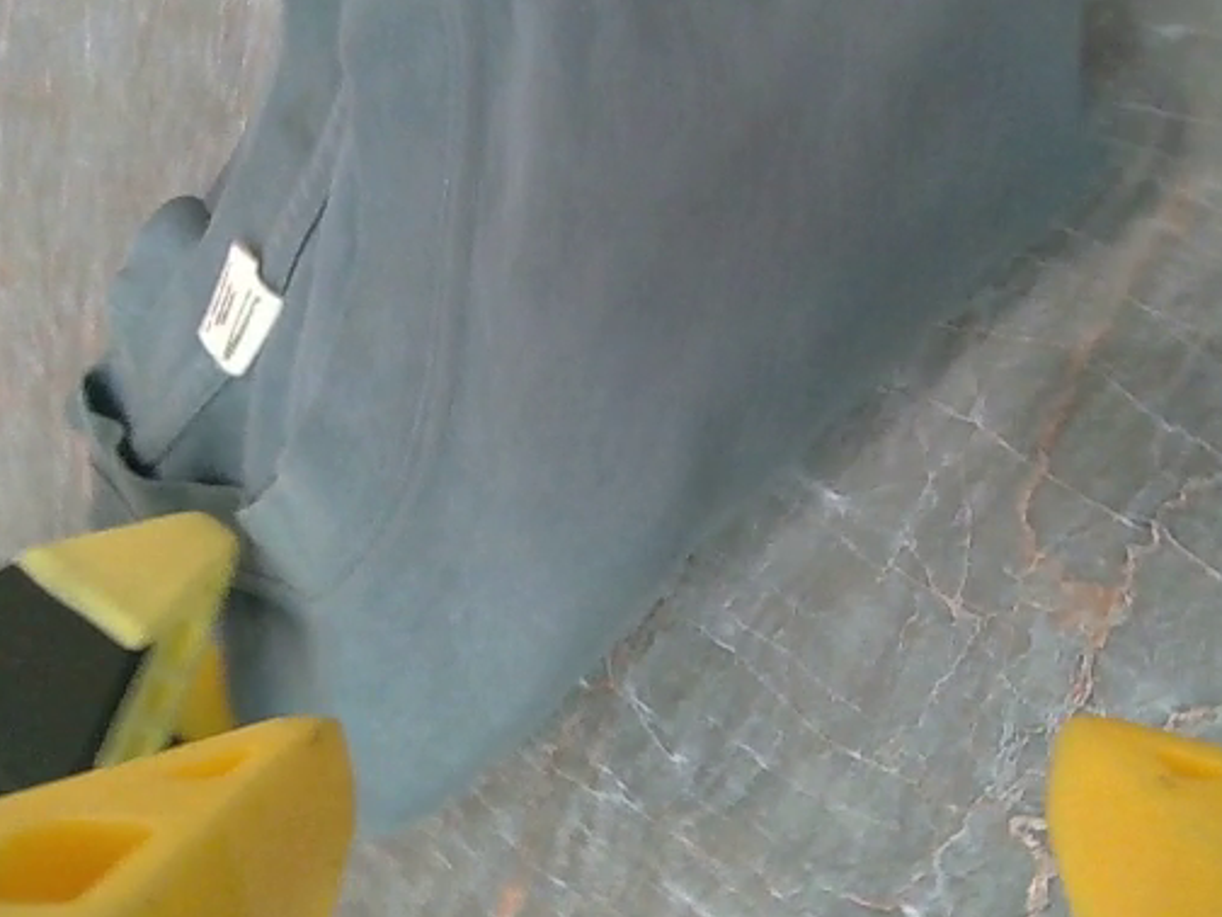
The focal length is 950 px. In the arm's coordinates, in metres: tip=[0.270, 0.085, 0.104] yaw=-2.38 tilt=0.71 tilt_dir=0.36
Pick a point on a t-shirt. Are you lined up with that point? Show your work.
T-shirt: pixel (641, 132)
Going straight down, the gripper lands at: (1023, 529)
Gap right in the image ≈ -0.053 m
Gap up in the image ≈ 0.067 m
Image right, in the arm's axes = (cos(yaw), sin(yaw)) = (cos(-2.38), sin(-2.38)) = (-0.724, -0.690)
Image up, in the arm's axes = (-sin(yaw), cos(yaw)) = (0.690, -0.724)
Move = gap right × image right + gap up × image up = -0.053 × (-0.724, -0.690) + 0.067 × (0.690, -0.724) = (0.085, -0.012) m
Target = tip + move = (0.270, 0.085) + (0.085, -0.012) = (0.355, 0.073) m
Distance to move = √(0.085² + (-0.012)²) = 0.086 m
Lined up (within 0.02 m)? 0.086 ≥ 0.02, so no
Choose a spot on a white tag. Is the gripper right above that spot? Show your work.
White tag: pixel (241, 314)
Going straight down, the gripper lands at: (1023, 529)
Gap right in the image ≈ -0.190 m
Gap up in the image ≈ 0.029 m
Image right, in the arm's axes = (cos(yaw), sin(yaw)) = (cos(-2.38), sin(-2.38)) = (-0.724, -0.690)
Image up, in the arm's axes = (-sin(yaw), cos(yaw)) = (0.690, -0.724)
Move = gap right × image right + gap up × image up = -0.190 × (-0.724, -0.690) + 0.029 × (0.690, -0.724) = (0.158, 0.110) m
Target = tip + move = (0.270, 0.085) + (0.158, 0.110) = (0.428, 0.195) m
Distance to move = √(0.158² + 0.110²) = 0.193 m
Lined up (within 0.02 m)? 0.193 ≥ 0.02, so no
